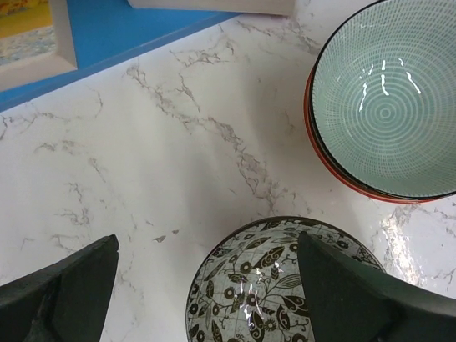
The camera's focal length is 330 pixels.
> In this picture, the green bowl @ (392, 93) is left of the gripper or right?
right
> Along the approach direction, how far is the green bowl @ (392, 93) past the fingertips (cm)? Round it. Write numbers in words.
eleven centimetres
